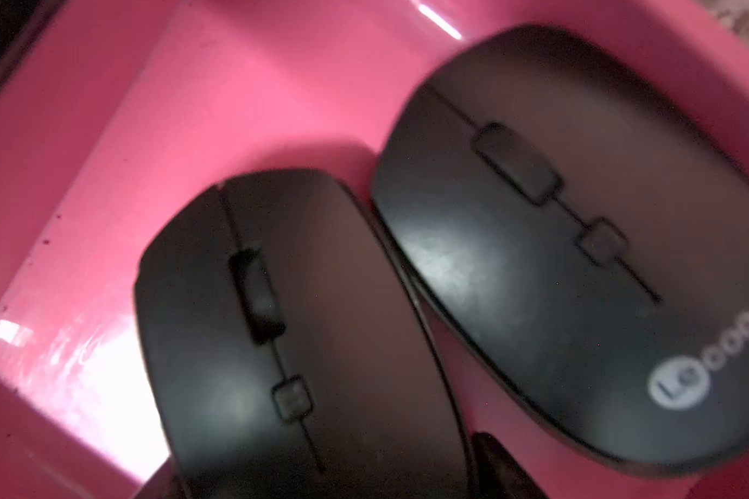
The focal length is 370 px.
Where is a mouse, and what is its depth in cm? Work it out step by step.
Pixel: (609, 263)
Opposite edges: (484, 363), (716, 147)
Size in pixels = √((716 - 484)² + (363 - 147)²) = 317 px
Real size ≈ 5.6 cm
Distance from the camera = focal length × real size / size in pixels = 370 × 5.6 / 317 = 6.5 cm
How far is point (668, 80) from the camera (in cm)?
6.7
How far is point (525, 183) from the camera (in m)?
0.068
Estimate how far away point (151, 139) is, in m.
0.093
